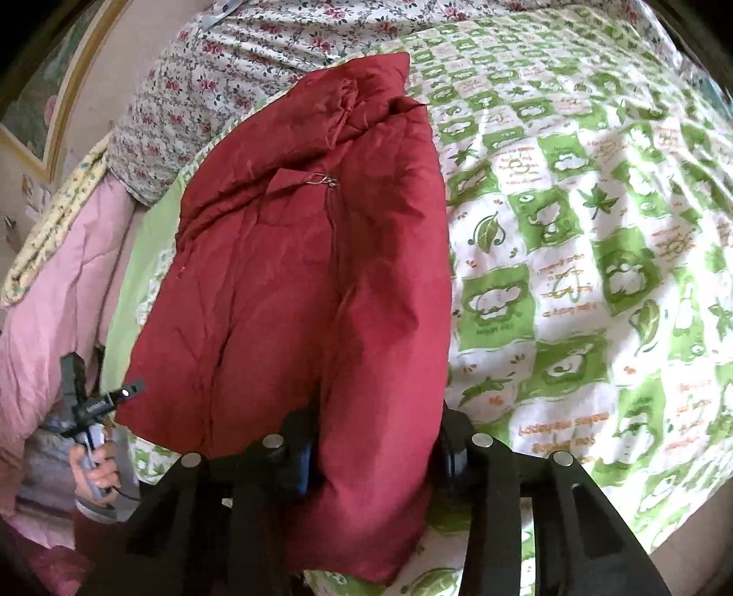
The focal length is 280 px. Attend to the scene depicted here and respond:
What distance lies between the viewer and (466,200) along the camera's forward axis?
16.4 centimetres

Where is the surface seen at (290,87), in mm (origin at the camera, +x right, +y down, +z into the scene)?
(-181, -502, 456)

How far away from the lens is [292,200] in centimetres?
25.3

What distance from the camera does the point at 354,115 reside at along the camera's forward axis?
254 millimetres

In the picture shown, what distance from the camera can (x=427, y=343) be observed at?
9.1 cm

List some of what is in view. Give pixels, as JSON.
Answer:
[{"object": "floral bedspread", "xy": [257, 50]}]

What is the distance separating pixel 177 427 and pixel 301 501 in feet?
0.883

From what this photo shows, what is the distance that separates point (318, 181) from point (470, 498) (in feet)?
0.875

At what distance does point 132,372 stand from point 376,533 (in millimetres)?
423

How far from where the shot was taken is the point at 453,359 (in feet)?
0.421

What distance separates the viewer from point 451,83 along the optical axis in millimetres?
258

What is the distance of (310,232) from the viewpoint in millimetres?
206

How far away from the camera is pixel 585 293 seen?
0.351 feet

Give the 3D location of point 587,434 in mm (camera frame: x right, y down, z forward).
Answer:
(76, 42, 71)

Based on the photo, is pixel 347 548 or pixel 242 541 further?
pixel 347 548

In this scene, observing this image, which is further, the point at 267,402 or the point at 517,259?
the point at 267,402

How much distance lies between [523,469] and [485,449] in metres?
0.014

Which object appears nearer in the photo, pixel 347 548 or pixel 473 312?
pixel 347 548
